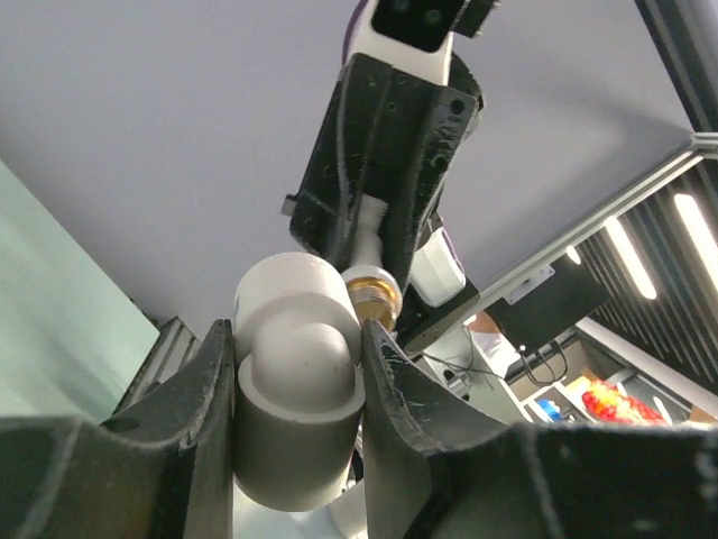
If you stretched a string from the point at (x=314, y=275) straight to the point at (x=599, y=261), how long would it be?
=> About 492 cm.
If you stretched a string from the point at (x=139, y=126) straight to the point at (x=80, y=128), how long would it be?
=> About 9 cm.
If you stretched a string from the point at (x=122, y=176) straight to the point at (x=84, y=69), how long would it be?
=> About 17 cm.
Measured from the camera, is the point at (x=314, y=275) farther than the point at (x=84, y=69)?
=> No.
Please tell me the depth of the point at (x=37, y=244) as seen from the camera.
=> About 60 cm.
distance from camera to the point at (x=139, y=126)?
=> About 74 cm.
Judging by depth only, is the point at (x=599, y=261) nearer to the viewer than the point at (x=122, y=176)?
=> No.
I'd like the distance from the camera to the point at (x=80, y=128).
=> About 72 cm.
